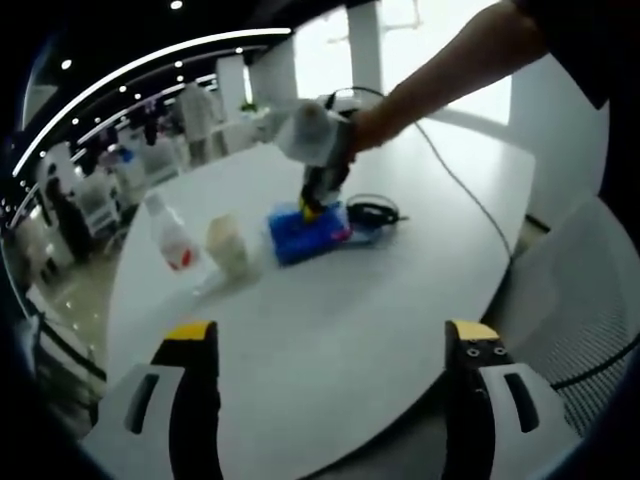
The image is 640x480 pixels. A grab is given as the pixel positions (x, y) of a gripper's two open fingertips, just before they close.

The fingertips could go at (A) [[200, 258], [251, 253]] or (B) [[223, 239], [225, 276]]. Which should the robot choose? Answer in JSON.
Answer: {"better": "A", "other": "finger_hits_object"}

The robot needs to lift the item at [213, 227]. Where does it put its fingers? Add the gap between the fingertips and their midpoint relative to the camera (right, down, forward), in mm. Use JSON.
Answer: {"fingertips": [[206, 255], [247, 241]], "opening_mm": 70, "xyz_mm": [-154, 20, 296]}

